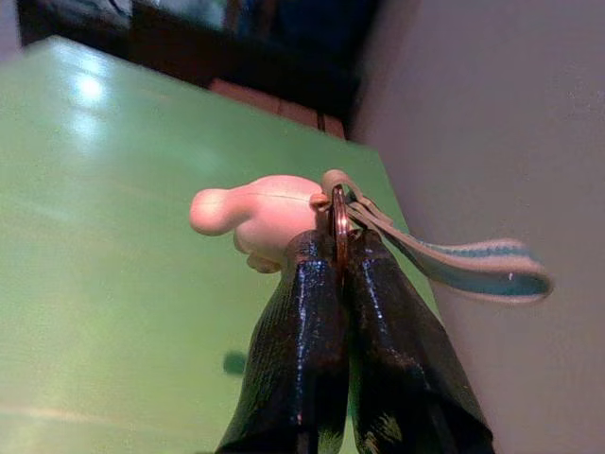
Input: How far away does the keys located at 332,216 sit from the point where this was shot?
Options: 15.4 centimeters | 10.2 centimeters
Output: 10.2 centimeters
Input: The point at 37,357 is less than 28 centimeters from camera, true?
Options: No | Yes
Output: Yes
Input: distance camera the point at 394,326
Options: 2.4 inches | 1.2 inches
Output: 2.4 inches
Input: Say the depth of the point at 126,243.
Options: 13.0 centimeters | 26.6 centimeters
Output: 26.6 centimeters
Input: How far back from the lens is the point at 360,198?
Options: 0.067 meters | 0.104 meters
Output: 0.104 meters
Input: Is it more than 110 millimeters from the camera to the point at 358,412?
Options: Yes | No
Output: No
